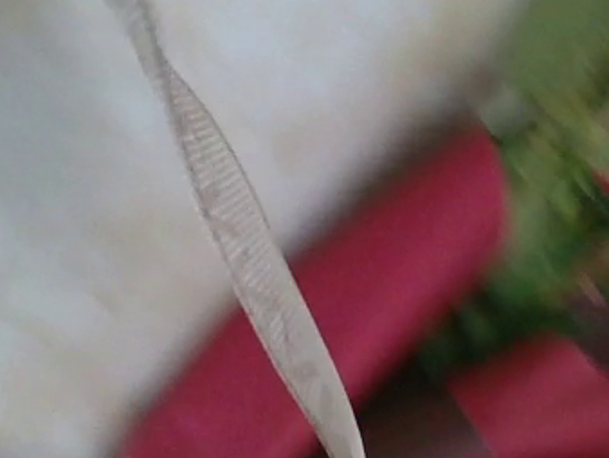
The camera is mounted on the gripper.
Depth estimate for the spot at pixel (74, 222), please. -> 18.7cm.
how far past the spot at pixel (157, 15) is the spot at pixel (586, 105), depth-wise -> 7.3cm.
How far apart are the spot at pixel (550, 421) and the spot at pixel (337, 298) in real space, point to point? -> 11.7cm.
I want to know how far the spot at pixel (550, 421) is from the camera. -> 28.0cm.
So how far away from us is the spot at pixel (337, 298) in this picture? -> 22.9cm.
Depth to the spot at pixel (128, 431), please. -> 24.4cm.
